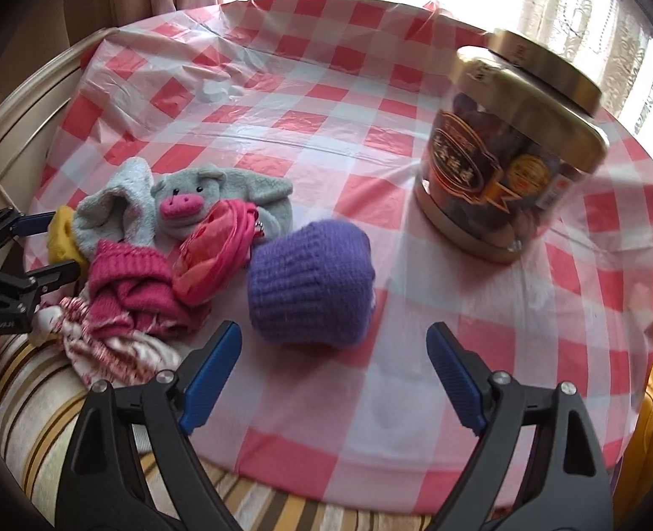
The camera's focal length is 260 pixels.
Operator: Depth reading at point (435, 343)? In centimetres, please. No need to be exact.
Robot: approximately 10 centimeters
Operator: Depth reading at point (500, 344)? In centimetres, please. No need to be exact.
Robot: approximately 16 centimeters
Operator: Depth reading at point (125, 142)? In centimetres, please. No need to be exact.
Robot: approximately 26 centimeters
Operator: Depth reading at point (365, 80)? In centimetres, please. No need to be exact.
Robot: approximately 37 centimeters
Operator: Depth reading at point (151, 183)? In centimetres, please. No need to be exact.
Robot: approximately 19 centimeters
Operator: Depth reading at point (224, 362)? In centimetres, please. No need to be exact.
Robot: approximately 9 centimeters
Operator: Camera-to-point (197, 187) range? In centimetres, please. No need to be exact.
Robot: approximately 19 centimeters
Operator: If you measured straight from point (500, 344) to point (197, 187) with a ruler, what would you get? In centimetres, please. No need to be exact.
Robot: approximately 27 centimeters
